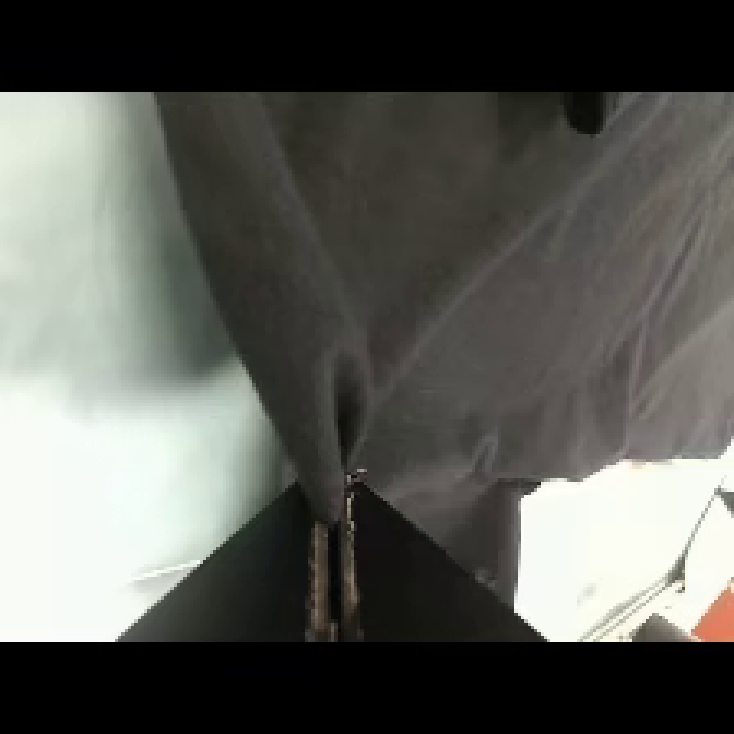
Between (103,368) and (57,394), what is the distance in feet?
0.035

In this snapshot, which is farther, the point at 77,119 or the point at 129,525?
the point at 129,525

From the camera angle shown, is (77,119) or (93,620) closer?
(77,119)

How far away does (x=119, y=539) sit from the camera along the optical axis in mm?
187

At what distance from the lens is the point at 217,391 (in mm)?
190

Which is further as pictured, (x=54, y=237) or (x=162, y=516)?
(x=162, y=516)

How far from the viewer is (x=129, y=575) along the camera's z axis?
0.195 meters

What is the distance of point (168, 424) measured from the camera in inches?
7.19

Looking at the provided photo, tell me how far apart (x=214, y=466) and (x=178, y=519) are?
16 mm

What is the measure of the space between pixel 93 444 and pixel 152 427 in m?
0.015

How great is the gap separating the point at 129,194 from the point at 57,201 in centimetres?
1.5

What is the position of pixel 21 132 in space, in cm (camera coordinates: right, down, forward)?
(-5.3, -4.1, 12.9)

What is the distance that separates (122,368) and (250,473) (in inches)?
2.33

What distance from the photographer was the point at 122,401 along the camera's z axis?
17.0 cm

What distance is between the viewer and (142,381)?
17.1 cm

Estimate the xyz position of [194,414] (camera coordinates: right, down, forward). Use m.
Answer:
(-0.035, 0.008, 0.188)

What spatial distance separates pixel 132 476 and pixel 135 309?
0.042 metres

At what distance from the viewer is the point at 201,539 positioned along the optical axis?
21.0 centimetres

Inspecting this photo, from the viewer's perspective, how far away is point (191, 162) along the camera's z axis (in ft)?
0.512

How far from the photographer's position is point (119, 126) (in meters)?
0.142

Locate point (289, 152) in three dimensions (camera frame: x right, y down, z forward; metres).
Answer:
(-0.012, -0.052, 0.178)
